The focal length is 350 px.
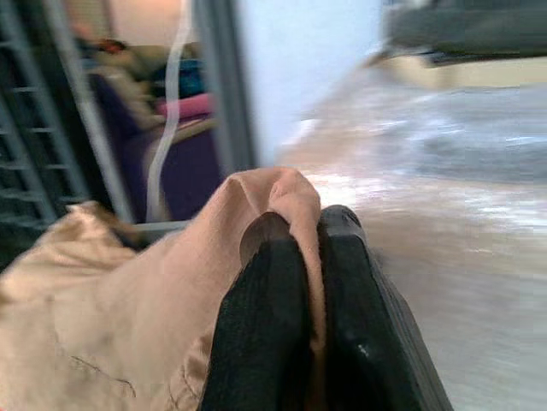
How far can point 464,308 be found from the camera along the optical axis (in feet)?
0.675

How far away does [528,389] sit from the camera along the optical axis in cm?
20.1

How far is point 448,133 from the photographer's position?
0.712 feet

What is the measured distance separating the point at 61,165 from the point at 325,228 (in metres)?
1.290

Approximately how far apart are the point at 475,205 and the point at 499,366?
100 mm

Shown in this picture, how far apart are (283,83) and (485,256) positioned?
70.7 cm

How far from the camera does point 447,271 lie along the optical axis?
205 millimetres

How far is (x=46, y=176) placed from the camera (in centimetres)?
120.1

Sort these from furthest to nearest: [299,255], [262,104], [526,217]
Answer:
[262,104] → [526,217] → [299,255]

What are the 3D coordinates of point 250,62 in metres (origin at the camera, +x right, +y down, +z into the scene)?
(-0.050, -0.322, 0.816)

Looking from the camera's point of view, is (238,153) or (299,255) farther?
(238,153)

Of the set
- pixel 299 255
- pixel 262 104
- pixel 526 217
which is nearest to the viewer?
pixel 299 255

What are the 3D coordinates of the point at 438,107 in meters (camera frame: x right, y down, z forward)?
(0.113, -0.063, 0.235)

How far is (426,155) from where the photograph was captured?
21.5 cm

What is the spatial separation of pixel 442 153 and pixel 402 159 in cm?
2.3

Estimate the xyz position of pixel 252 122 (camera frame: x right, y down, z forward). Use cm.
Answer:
(-4.8, -19.1, 85.7)

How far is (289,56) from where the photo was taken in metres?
0.784

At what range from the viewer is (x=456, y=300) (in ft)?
0.679

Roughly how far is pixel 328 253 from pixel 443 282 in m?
0.170

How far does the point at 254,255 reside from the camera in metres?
0.072

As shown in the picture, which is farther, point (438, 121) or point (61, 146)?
point (61, 146)

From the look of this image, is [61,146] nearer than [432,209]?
No

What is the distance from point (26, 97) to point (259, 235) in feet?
4.061
